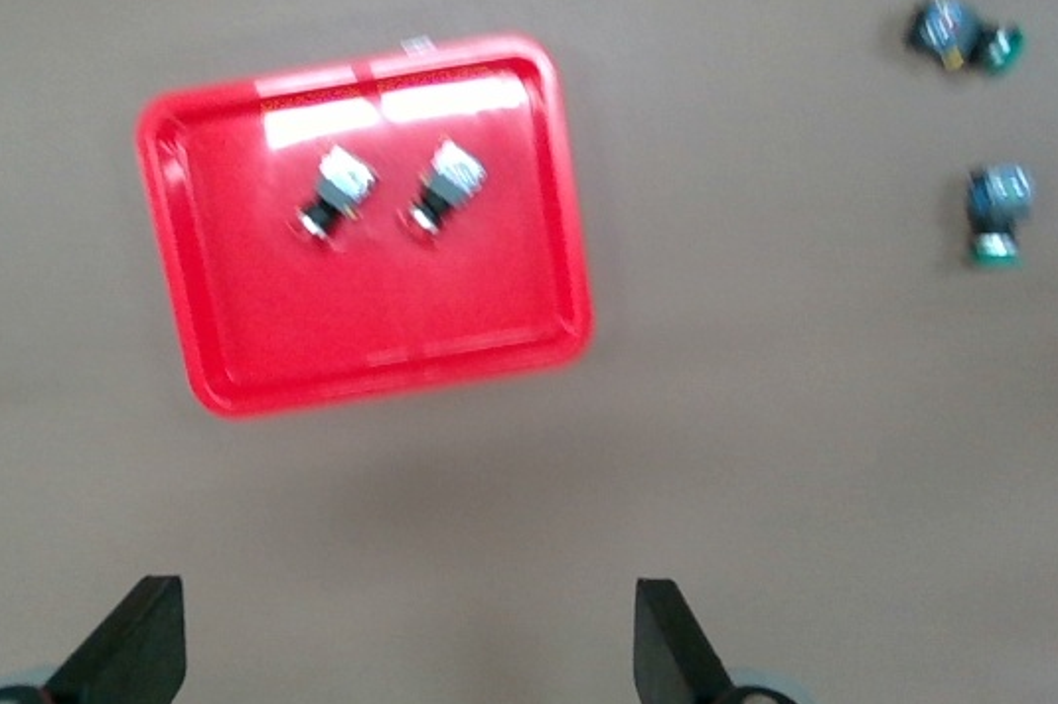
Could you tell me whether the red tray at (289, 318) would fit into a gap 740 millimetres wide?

yep

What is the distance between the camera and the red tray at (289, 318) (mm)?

The depth is 651 millimetres.

